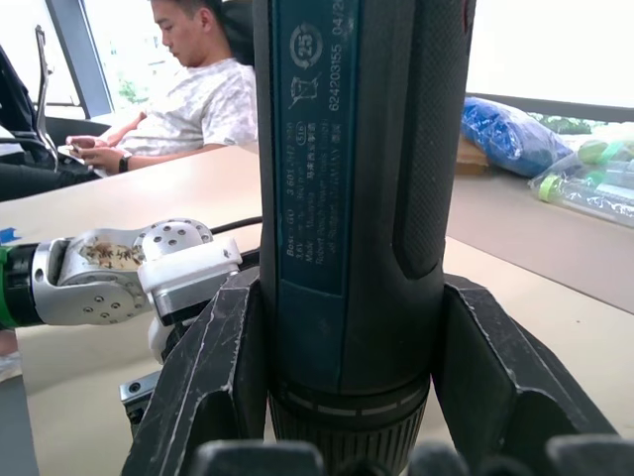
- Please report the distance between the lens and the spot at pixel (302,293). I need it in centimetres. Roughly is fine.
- The depth is 7 centimetres.
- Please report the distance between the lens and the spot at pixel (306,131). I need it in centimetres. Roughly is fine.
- The depth is 6 centimetres.
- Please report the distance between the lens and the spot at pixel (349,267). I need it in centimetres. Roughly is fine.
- The depth is 6 centimetres.
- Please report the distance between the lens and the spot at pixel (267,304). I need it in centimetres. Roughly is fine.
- The depth is 8 centimetres.
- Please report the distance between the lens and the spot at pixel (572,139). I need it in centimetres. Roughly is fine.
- The depth is 57 centimetres.
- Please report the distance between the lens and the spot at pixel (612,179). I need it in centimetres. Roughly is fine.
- The depth is 49 centimetres.
